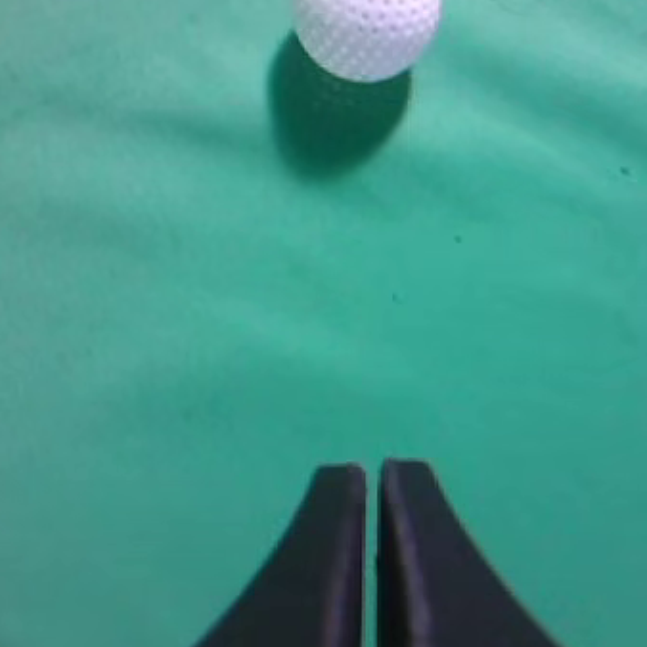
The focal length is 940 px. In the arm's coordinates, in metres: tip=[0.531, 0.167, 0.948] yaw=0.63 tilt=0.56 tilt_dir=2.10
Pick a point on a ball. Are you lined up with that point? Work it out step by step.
Ball: pixel (368, 2)
Going straight down, the gripper lands at: (338, 500)
Gap right in the picture: about 0.005 m
Gap up in the picture: about 0.124 m
Picture right, in the arm's axes = (cos(yaw), sin(yaw)) = (cos(0.63), sin(0.63)) = (0.808, 0.589)
Picture up, in the arm's axes = (-sin(yaw), cos(yaw)) = (-0.589, 0.808)
Move = gap right * picture right + gap up * picture up = 0.005 * (0.808, 0.589) + 0.124 * (-0.589, 0.808) = (-0.069, 0.103) m
New position = tip + move = (0.531, 0.167) + (-0.069, 0.103) = (0.462, 0.270) m
Length of the move = sqrt((-0.069)^2 + 0.103^2) = 0.124 m
Lined up (within 0.02 m)? 0.124 >= 0.02, so no
